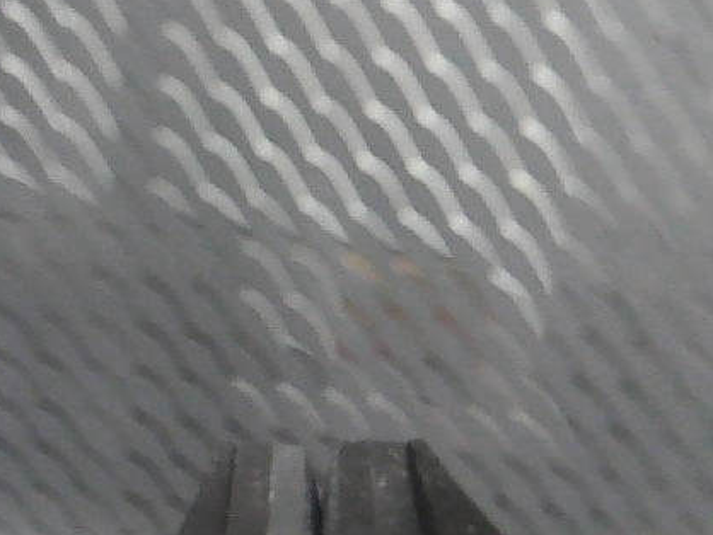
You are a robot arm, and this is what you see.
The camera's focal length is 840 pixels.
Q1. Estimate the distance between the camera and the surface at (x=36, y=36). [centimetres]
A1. Around 25.6 centimetres.

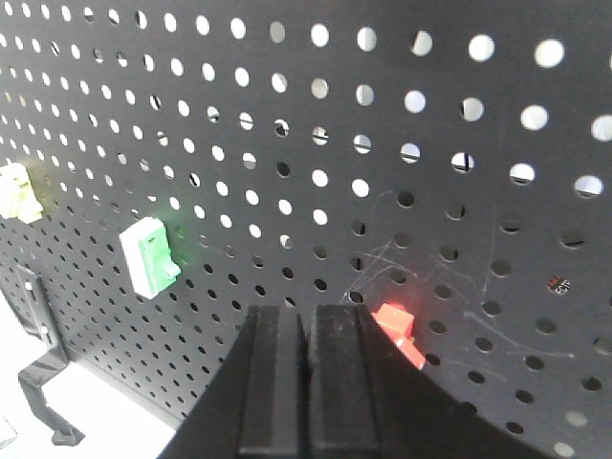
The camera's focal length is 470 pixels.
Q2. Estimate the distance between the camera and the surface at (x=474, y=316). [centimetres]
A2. Around 16.6 centimetres.

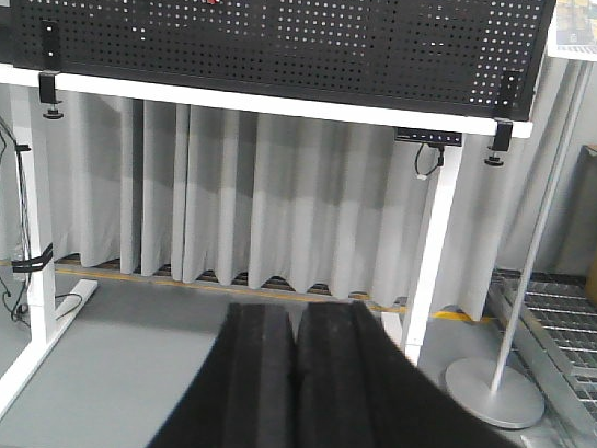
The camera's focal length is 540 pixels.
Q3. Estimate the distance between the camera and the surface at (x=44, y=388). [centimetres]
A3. Around 148.9 centimetres.

